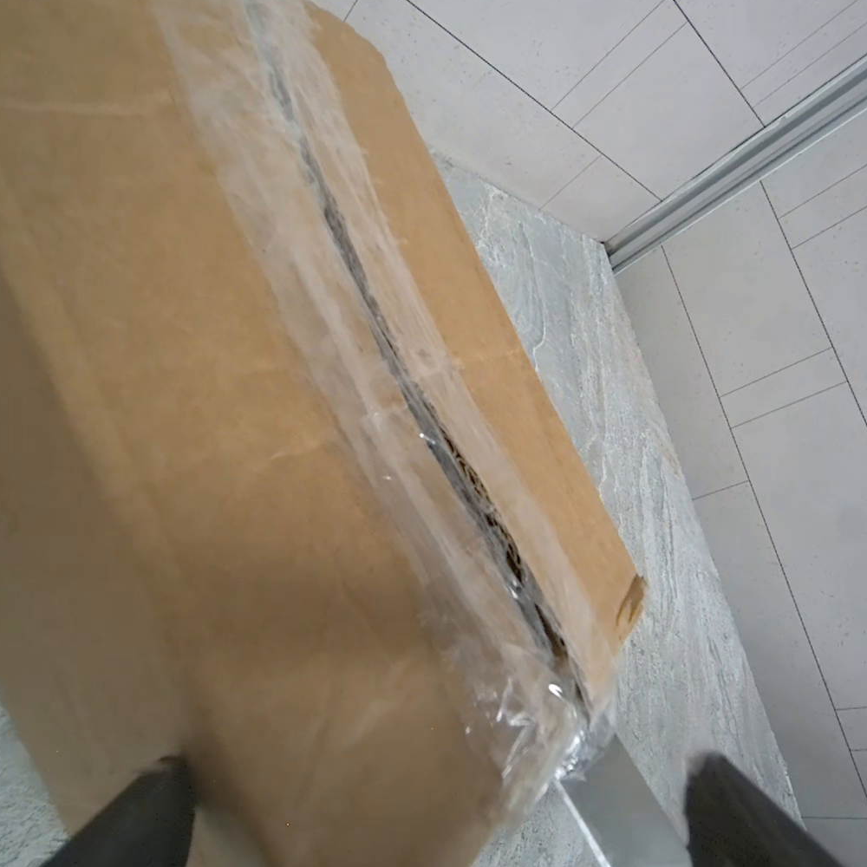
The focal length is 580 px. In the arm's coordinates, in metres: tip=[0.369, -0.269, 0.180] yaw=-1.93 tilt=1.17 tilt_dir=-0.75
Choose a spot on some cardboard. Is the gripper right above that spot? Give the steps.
Cardboard: at (191, 593)
Where the gripper would land: (418, 789)
Error right in the image: about -0.041 m
Error up in the image: about 0.023 m
Image right, in the arm's axes = (cos(yaw), sin(yaw)) = (cos(-1.93), sin(-1.93)) = (-0.352, -0.936)
Image up, in the arm's axes = (-sin(yaw), cos(yaw)) = (0.936, -0.352)
Move = error right * image right + error up * image up = -0.041 * (-0.352, -0.936) + 0.023 * (0.936, -0.352) = (0.036, 0.030) m
New position = tip + move = (0.369, -0.269) + (0.036, 0.030) = (0.405, -0.239) m
Distance to move = sqrt(0.036^2 + 0.030^2) = 0.047 m
Lined up (within 0.02 m)? 0.047 >= 0.02, so no
